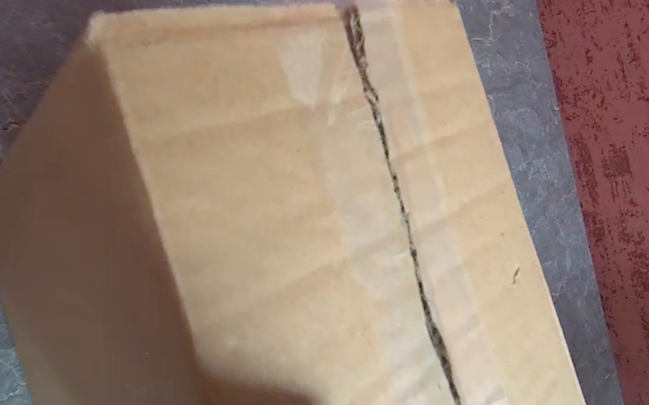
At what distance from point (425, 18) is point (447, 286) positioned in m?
0.078

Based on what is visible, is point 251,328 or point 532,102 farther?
point 532,102

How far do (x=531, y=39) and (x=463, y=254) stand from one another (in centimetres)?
59.9

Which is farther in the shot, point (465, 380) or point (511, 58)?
point (511, 58)

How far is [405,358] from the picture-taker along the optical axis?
0.379 ft

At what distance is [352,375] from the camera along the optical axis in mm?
102

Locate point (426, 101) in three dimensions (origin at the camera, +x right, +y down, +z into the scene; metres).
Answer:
(0.029, -0.028, 0.148)

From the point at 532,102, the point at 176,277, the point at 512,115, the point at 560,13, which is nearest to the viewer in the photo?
the point at 176,277

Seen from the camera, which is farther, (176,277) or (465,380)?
(465,380)

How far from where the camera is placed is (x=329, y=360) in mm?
98

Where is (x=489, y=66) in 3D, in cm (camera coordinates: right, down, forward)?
(17.8, -14.2, 56.5)

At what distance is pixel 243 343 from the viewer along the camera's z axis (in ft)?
0.281

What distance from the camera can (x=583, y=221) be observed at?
2.149ft

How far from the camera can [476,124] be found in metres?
0.166

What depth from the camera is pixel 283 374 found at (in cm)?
9.0

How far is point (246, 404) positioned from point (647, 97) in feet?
2.397

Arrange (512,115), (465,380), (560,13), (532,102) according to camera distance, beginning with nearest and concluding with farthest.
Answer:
1. (465,380)
2. (512,115)
3. (532,102)
4. (560,13)

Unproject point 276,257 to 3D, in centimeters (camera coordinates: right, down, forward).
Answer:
(-1.0, 1.0, 9.5)

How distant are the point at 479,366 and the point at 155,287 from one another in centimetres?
9.5

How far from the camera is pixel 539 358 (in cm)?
16.6

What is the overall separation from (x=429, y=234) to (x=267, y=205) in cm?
5.6

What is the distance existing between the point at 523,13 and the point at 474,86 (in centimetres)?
56.2

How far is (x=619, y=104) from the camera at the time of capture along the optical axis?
688mm
